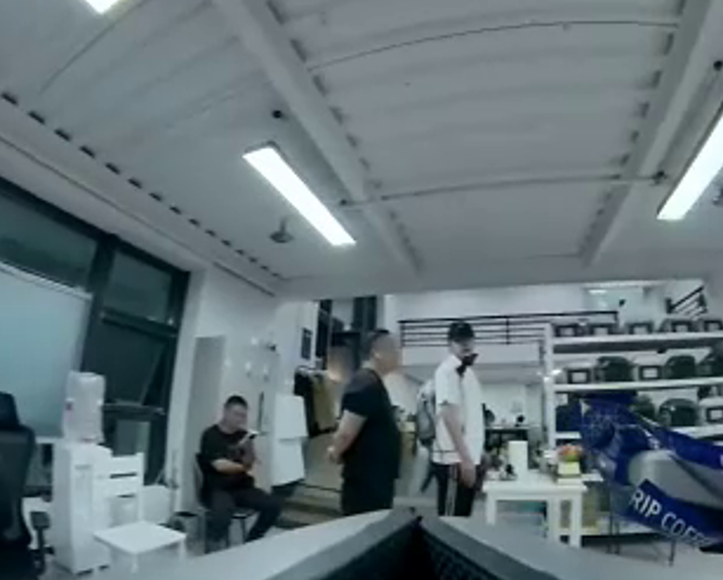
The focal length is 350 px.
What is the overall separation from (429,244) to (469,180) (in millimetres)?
1133

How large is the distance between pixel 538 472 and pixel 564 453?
43.2 cm

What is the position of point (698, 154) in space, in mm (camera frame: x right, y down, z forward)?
(1851, -843, 1455)

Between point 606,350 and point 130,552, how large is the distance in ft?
13.249

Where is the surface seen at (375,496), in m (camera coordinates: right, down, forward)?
(0.056, 1.121, 1.740)

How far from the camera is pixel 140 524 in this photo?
1.771 m

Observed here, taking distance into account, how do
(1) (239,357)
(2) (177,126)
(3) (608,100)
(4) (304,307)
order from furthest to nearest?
(4) (304,307) → (1) (239,357) → (2) (177,126) → (3) (608,100)

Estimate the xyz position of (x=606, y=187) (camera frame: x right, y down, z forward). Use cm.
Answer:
(193.5, -88.5, 245.0)

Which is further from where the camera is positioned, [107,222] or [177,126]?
[107,222]

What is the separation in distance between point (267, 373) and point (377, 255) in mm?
1818

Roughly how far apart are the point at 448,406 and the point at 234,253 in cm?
305.4

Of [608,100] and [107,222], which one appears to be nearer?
[608,100]

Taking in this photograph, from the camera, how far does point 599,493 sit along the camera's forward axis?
236.0cm

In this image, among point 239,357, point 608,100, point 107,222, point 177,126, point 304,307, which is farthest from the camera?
point 304,307

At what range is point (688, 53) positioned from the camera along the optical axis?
3.670 feet

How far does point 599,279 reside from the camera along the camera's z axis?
3.382 m

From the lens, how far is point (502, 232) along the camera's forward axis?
10.984 ft

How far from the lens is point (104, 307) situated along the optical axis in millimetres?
2941

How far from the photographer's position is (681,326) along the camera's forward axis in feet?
8.506

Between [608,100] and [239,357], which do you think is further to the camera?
[239,357]

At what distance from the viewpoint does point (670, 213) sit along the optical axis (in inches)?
78.32

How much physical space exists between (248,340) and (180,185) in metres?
1.651

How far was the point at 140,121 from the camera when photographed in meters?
2.165
